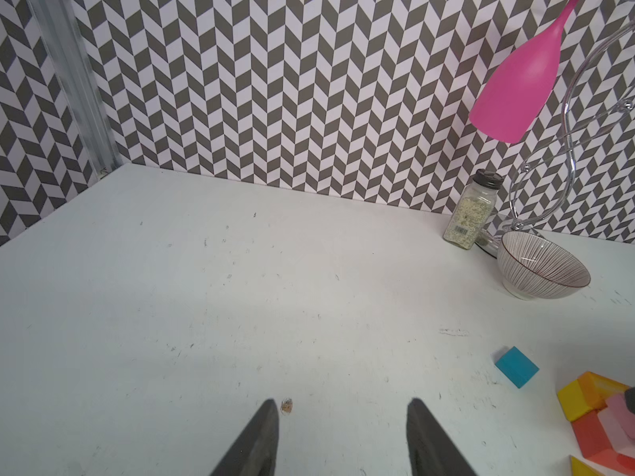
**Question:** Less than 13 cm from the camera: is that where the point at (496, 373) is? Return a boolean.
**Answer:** False

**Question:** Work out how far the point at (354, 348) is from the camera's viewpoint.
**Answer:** The point at (354, 348) sits about 26.8 cm away.

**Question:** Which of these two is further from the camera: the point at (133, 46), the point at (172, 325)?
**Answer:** The point at (133, 46) is the farther one.

